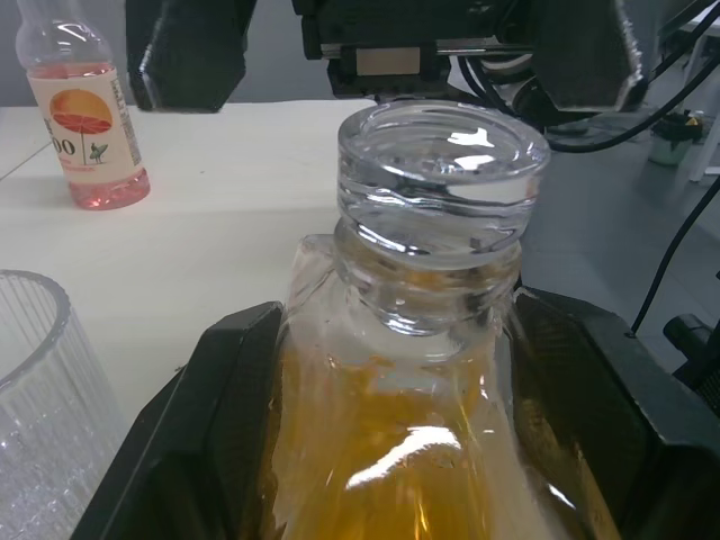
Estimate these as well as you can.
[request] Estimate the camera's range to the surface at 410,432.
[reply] It's about 7.7 centimetres away.
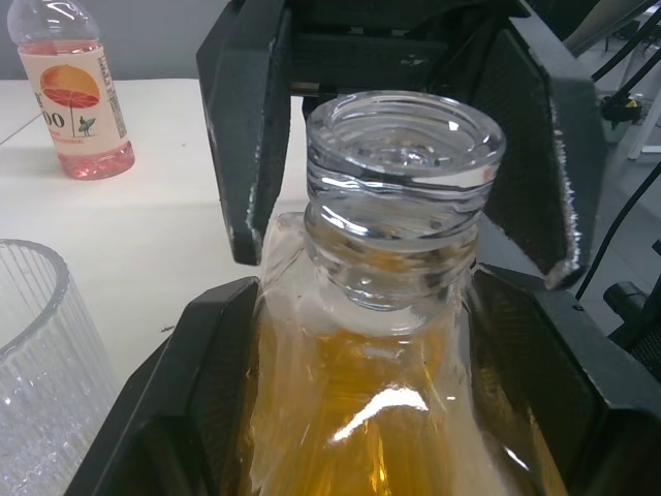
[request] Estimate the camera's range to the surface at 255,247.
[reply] It's about 6.4 centimetres away.
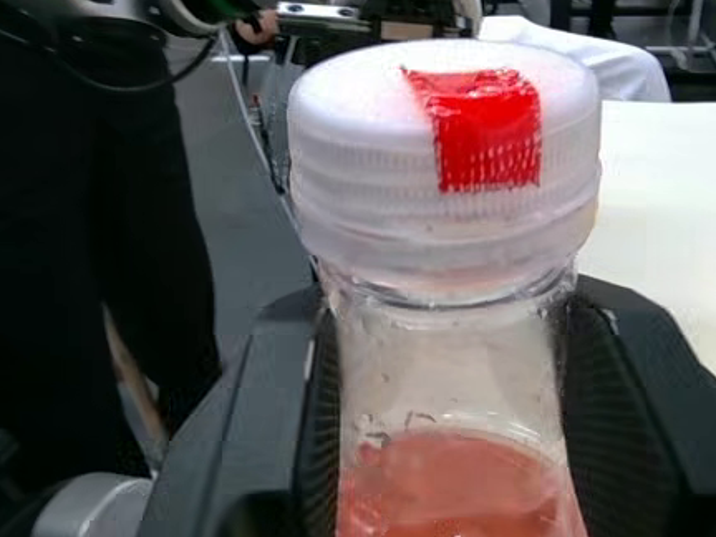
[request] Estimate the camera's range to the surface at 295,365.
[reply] It's about 7.1 centimetres away.
